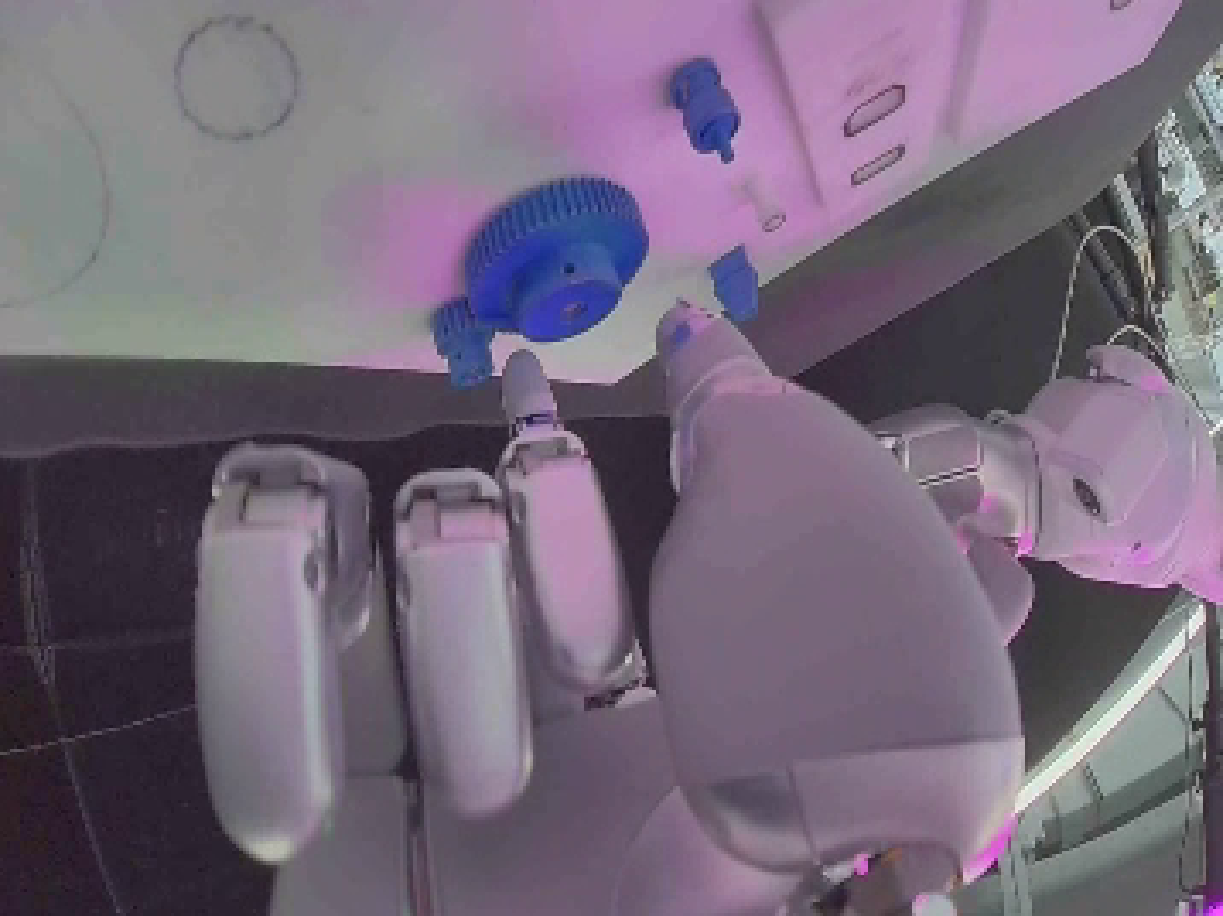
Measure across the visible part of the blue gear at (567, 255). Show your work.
Real size ≈ 5.7 cm
Opposite edges: (469, 305), (640, 219)
Size in pixels = √((640 − 469)² + (305 − 219)²) = 191 px
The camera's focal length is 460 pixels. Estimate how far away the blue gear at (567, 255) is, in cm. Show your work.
Distance = focal length × real size ÷ size in pixels = 460 × 5.7 ÷ 191 = 13.7 cm
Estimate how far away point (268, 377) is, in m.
0.129
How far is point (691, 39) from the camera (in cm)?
9.3
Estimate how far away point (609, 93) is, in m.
0.100
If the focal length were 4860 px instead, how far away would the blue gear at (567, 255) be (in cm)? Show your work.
Distance = focal length × real size ÷ size in pixels = 4860 × 5.7 ÷ 191 = 145.0 cm
